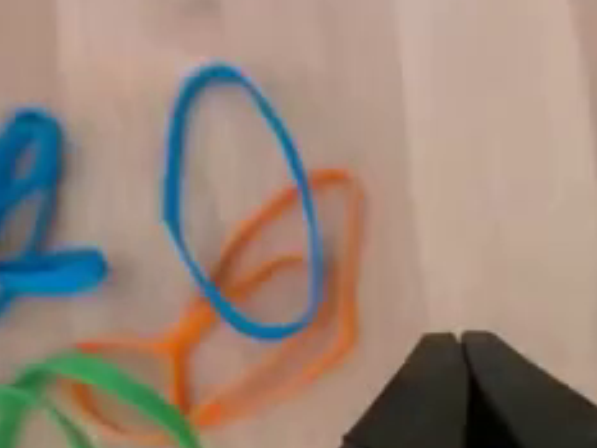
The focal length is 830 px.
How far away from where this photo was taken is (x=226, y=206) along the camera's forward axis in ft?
0.723

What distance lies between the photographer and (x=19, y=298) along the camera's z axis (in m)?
0.229

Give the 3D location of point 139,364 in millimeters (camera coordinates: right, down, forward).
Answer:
(-40, 36, 218)

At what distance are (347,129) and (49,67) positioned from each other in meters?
0.086

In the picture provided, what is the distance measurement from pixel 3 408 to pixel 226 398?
0.195 ft

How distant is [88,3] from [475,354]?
18.0cm

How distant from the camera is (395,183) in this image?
8.30 inches

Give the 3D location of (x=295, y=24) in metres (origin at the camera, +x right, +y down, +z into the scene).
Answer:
(0.000, -0.053, 0.224)

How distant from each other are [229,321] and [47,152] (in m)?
0.068

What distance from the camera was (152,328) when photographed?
0.219 meters

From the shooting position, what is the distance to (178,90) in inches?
9.00

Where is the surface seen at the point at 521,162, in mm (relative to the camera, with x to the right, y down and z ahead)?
(56, -15, 204)

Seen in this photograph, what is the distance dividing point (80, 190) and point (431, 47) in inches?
3.97

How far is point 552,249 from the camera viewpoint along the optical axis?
0.653 ft

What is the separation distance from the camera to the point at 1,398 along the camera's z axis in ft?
0.735

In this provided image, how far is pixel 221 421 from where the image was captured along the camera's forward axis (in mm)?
211

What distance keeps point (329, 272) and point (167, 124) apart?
0.196ft

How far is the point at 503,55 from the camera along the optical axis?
21.0 centimetres
